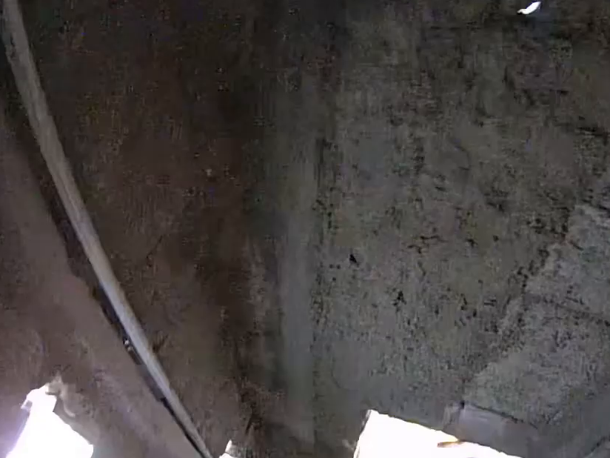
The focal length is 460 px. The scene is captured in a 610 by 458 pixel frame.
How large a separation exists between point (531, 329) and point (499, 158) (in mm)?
351

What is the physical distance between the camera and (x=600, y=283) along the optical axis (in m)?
0.59

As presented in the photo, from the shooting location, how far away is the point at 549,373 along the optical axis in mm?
760

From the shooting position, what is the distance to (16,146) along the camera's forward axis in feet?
1.31

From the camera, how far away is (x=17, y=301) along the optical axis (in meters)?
0.45

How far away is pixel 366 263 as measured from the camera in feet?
2.52

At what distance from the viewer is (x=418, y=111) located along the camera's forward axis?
54.7cm

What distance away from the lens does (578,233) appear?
55.0cm

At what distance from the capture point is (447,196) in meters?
0.61

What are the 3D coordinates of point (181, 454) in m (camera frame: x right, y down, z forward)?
(-0.319, 0.541, 0.997)

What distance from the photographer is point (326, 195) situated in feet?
2.30

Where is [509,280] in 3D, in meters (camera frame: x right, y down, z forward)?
(0.319, 0.073, 0.660)

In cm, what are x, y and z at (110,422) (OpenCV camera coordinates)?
(-34.8, 32.1, 69.0)
